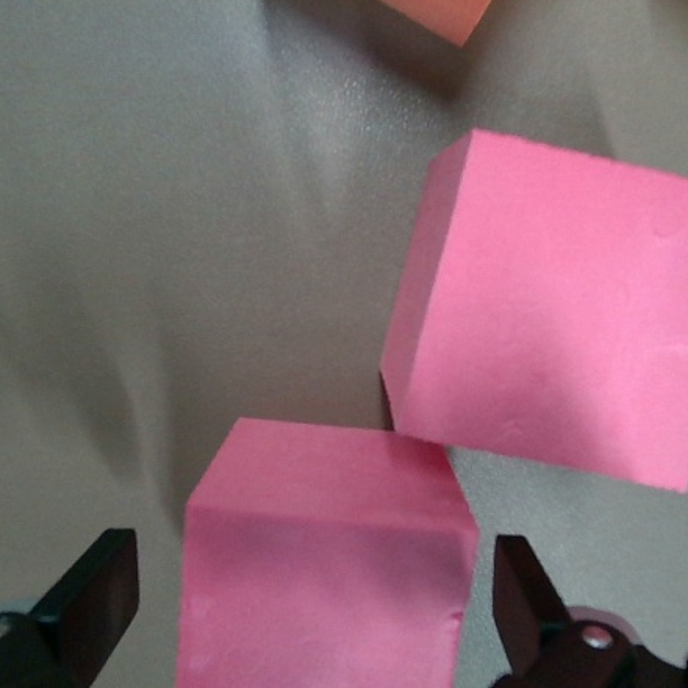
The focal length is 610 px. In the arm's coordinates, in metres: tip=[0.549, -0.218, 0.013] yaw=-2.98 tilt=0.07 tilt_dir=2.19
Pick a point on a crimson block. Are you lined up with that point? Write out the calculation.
Crimson block: at (319, 565)
Spot straight below the gripper: (317, 565)
Error right in the image: about 0.002 m
Error up in the image: about 0.022 m
Image right, in the arm's axes = (cos(yaw), sin(yaw)) = (cos(-2.98), sin(-2.98)) = (-0.987, -0.161)
Image up, in the arm's axes = (-sin(yaw), cos(yaw)) = (0.161, -0.987)
Move = error right * image right + error up * image up = 0.002 * (-0.987, -0.161) + 0.022 * (0.161, -0.987) = (0.002, -0.022) m
Target = tip + move = (0.549, -0.218) + (0.002, -0.022) = (0.551, -0.240) m
Distance to move = sqrt(0.002^2 + (-0.022)^2) = 0.022 m
Lined up (within 0.02 m)? 0.022 >= 0.02, so no
